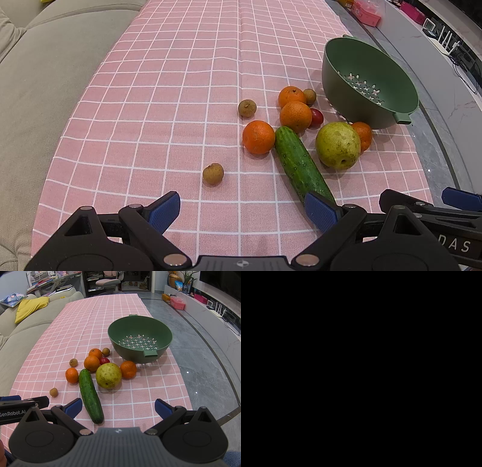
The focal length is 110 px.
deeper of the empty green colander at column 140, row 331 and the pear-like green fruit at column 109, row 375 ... empty green colander
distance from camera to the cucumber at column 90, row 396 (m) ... 0.247
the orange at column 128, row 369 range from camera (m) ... 0.287
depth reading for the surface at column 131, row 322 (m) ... 0.384
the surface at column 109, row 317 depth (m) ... 0.539
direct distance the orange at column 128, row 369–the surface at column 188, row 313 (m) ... 1.987
